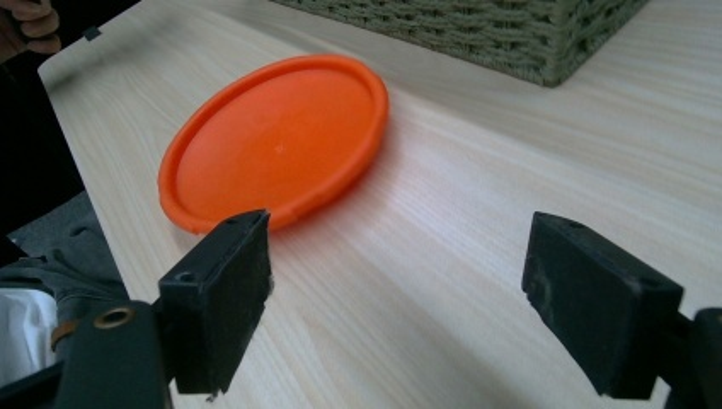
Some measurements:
Could you check which is nearer to the camera, pixel (513, 307) or the disc at pixel (276, 140)?
a. the disc at pixel (276, 140) b. pixel (513, 307)
b.
Taking pixel (484, 246) as the reference, how far behind it is pixel (169, 162) in depth?
a. 1.6 centimetres b. 7.7 centimetres c. 3.5 centimetres d. 16.8 centimetres
b.
Tell me how far into the scene pixel (307, 26) sits, measured from the camera.
a. 16.4 centimetres b. 33.7 centimetres
b.
How far away from the viewer does pixel (300, 261) sit?
a. 4.4 centimetres b. 18.8 centimetres c. 2.1 centimetres d. 9.1 centimetres
b.
